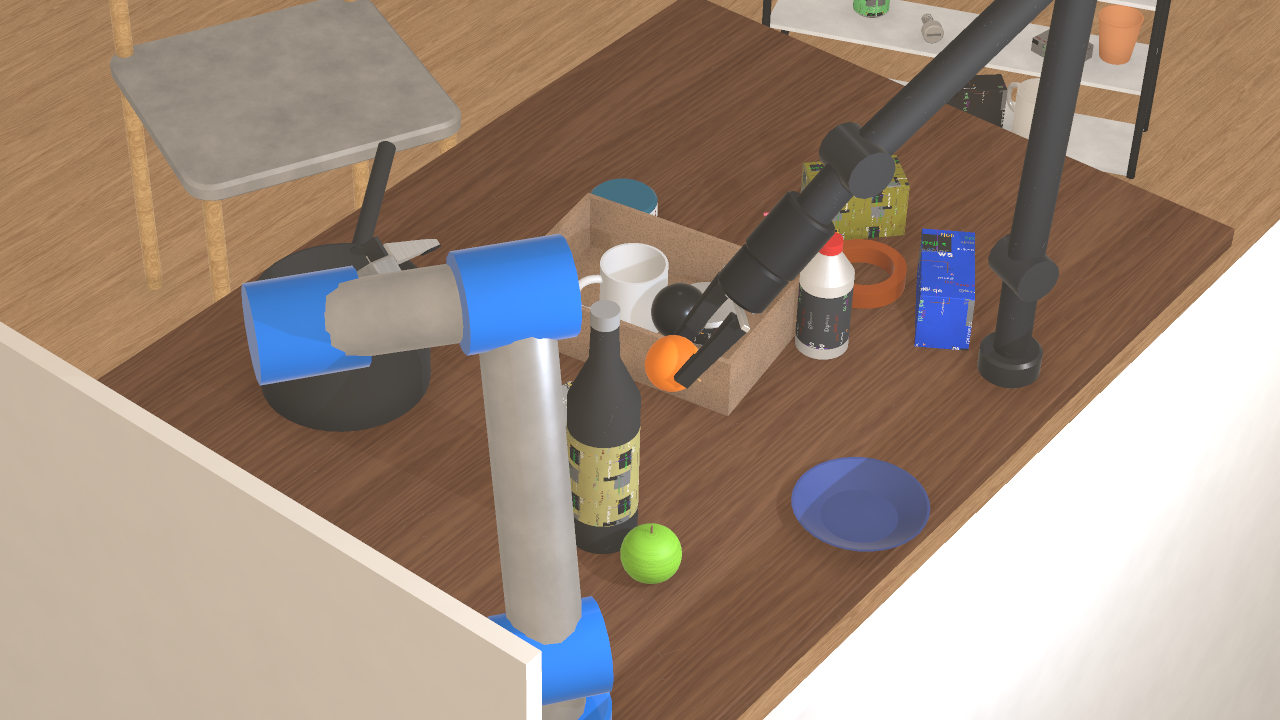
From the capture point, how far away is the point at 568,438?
260.9 cm

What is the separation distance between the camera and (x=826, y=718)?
2104 millimetres

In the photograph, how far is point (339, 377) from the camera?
276.9 centimetres

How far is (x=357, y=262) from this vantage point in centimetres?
291.3

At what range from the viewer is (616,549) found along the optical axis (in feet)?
8.793

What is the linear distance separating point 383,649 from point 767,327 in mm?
788

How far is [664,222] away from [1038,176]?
1.603 ft

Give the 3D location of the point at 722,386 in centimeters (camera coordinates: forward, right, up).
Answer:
(283.4, 9.2, -3.0)

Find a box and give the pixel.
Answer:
[945, 289]

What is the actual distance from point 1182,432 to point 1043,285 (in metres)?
0.317

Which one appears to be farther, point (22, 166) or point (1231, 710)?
point (22, 166)

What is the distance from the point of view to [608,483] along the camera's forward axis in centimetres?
261.6

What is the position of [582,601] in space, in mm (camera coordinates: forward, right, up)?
(2423, -55, -231)

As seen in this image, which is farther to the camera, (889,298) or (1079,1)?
(889,298)

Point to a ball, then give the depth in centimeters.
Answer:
[673,306], 286.7 centimeters

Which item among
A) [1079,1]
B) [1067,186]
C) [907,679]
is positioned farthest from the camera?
[1067,186]

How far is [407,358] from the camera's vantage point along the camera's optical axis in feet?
9.188

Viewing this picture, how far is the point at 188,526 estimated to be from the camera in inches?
93.01

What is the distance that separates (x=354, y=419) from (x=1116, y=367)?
1.723m
